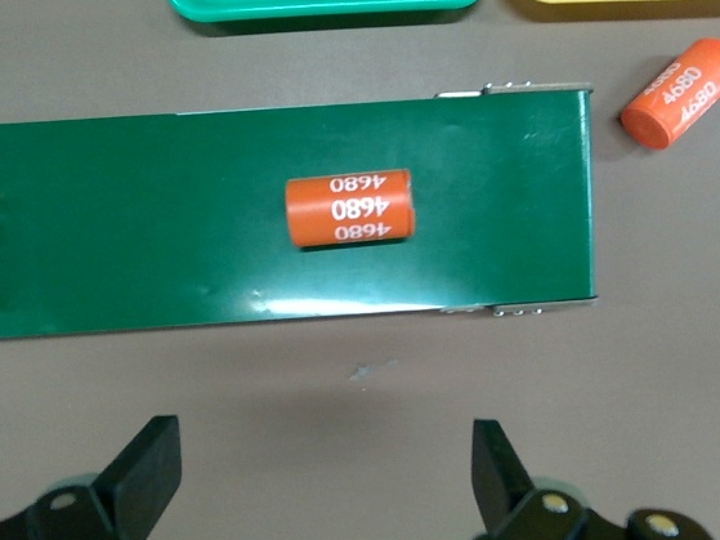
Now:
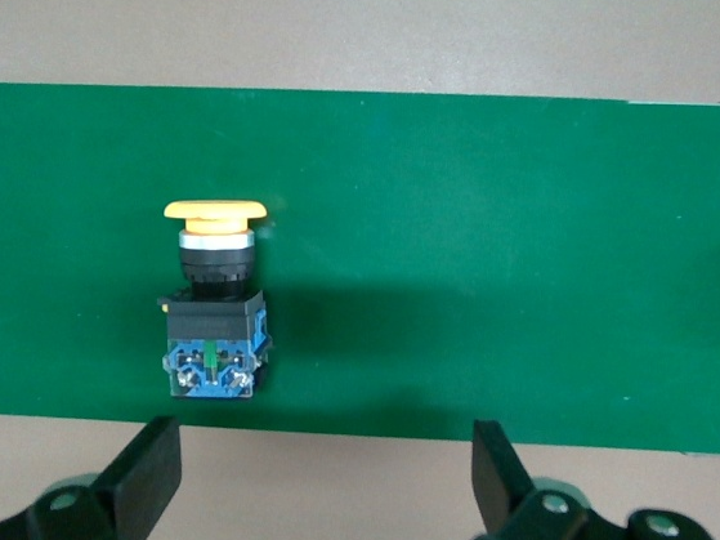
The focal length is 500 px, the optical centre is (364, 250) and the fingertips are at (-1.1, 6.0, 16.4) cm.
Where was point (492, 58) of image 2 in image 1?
[314, 80]
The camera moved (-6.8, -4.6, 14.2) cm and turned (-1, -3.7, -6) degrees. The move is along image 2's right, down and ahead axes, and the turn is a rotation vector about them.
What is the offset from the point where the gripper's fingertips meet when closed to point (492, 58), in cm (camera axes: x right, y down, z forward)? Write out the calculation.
Match in image 1: (314, 80)
Lens distortion: small
Without the rotation = (314, 80) rotated by (1, 3.7, 6) degrees = (365, 68)
Disparity in x = 365 - 492 = -127 px
Pixels from centre = 365 - 364 = 1 px
Depth = (focal length · move right - pixels from centre · move ahead) / disparity = (500 · (-6.8) - 1 · 14.2) / (-127) = (-3400 - 14.2) / (-127) = -3414.2 / (-127) = 26.9 cm
Right of the camera = (x - centre x) · depth / focal length = (492 - 364) · 26.9 / 500 = 6.9 cm
Down from the camera = (y - centre y) · depth / focal length = (58 - 250) · 26.9 / 500 = -10.3 cm
Offset = (right, down, depth) - fingertips = (6.9, -10.3, 26.9) - (-1.1, 6.0, 16.4) = (8.0, -16.3, 10.5) cm
Between the fingers? no
